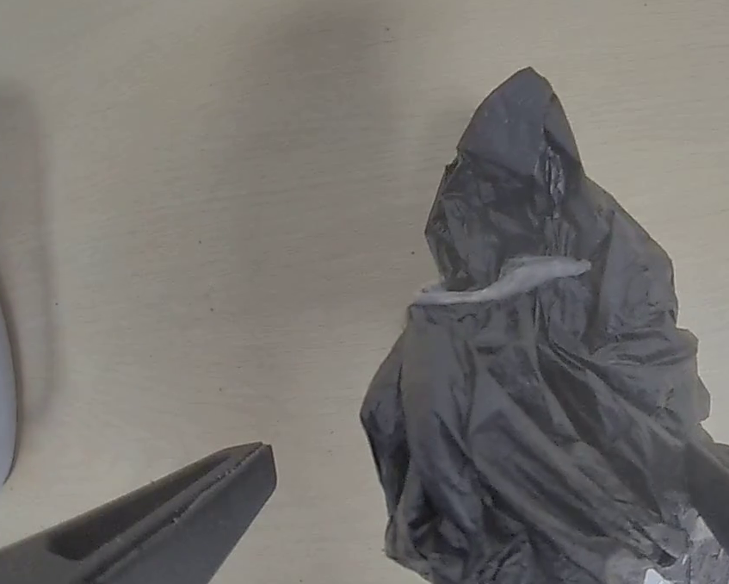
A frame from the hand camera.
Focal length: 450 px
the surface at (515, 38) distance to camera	0.165m
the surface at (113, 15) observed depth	0.229m
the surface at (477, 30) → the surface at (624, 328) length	0.152m
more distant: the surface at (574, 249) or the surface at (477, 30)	The surface at (477, 30)
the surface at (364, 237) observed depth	0.185m
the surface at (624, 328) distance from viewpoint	0.079m
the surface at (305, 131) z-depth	0.193m
